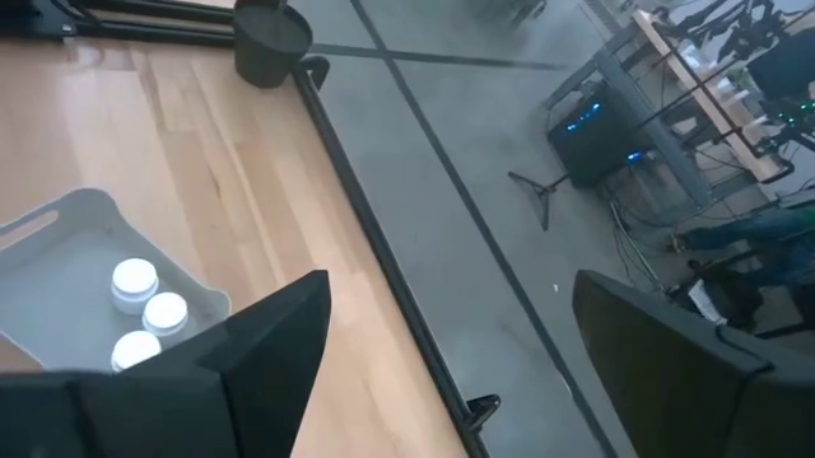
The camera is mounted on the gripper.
The white bottle at [134, 281] lies ahead of the gripper tips, along the gripper axis, by 26 centimeters.
The lateral move that lines the hand up with the white bottle at [134, 281] is 28 centimeters left.
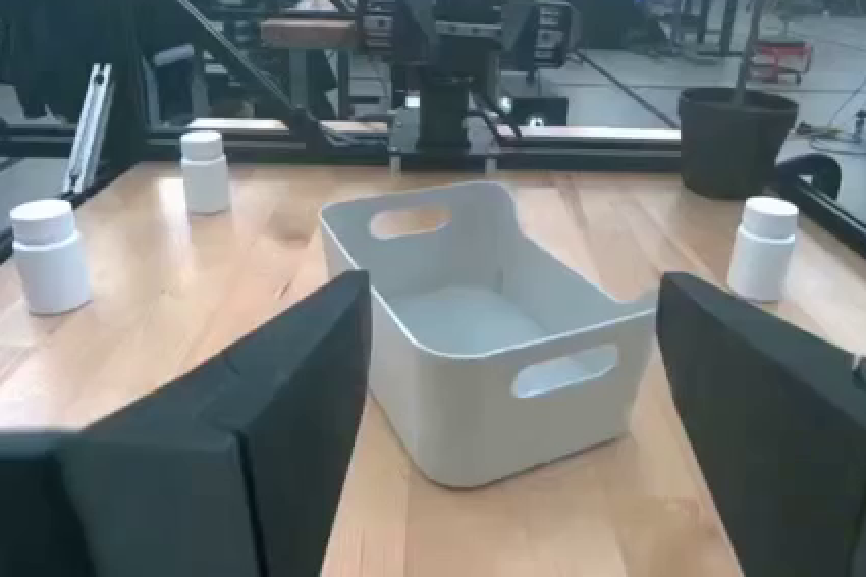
The basket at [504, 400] lies ahead of the gripper tips, along the gripper axis, by 15 centimeters.
The lateral move that lines the hand up with the white bottle at [767, 231] is 22 centimeters right.
